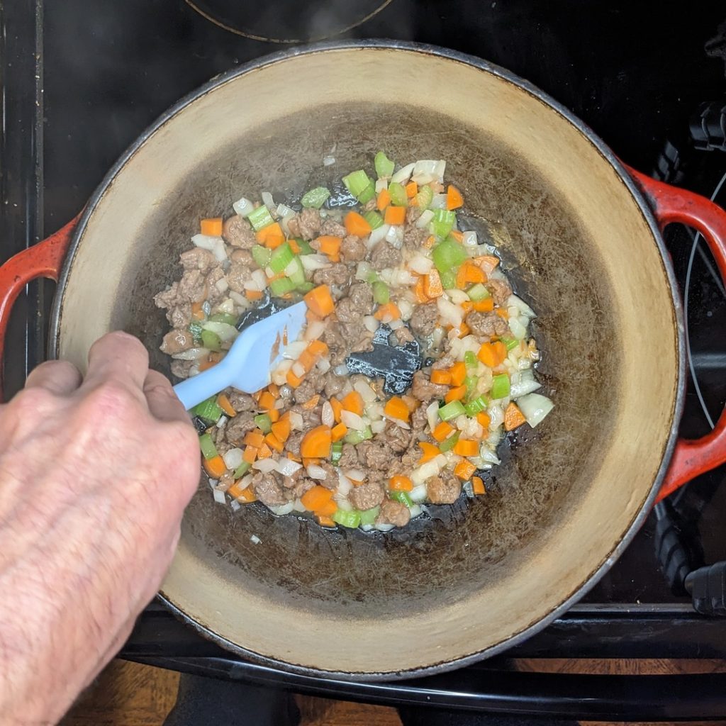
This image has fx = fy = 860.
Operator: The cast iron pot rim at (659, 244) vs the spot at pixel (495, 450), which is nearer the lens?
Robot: cast iron pot rim at (659, 244)
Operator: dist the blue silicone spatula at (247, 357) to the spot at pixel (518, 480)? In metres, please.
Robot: 0.154
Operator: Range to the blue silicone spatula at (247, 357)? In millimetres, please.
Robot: 426
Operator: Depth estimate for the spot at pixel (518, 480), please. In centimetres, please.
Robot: 45.0
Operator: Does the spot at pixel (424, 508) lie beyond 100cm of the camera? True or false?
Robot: False.
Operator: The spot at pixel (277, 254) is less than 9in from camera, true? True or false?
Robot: False.
